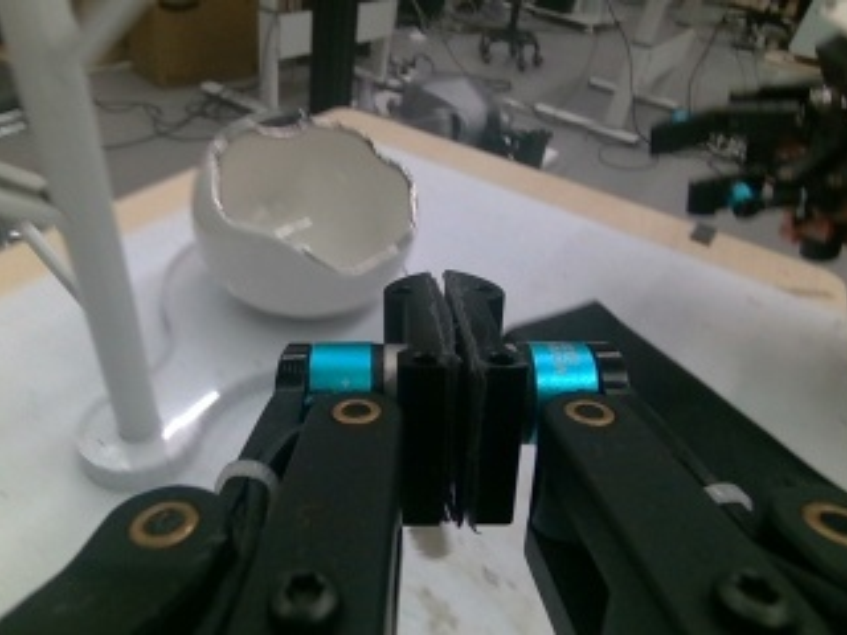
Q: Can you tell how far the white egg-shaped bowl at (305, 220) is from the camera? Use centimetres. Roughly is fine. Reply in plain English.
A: The white egg-shaped bowl at (305, 220) has a depth from the camera of 40 cm.
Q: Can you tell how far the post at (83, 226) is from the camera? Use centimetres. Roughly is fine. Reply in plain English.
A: The post at (83, 226) has a depth from the camera of 21 cm.
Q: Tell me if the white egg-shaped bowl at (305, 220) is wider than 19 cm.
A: No.
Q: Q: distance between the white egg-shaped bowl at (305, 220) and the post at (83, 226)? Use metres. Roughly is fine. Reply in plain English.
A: The distance from the white egg-shaped bowl at (305, 220) to the post at (83, 226) is 0.21 m.
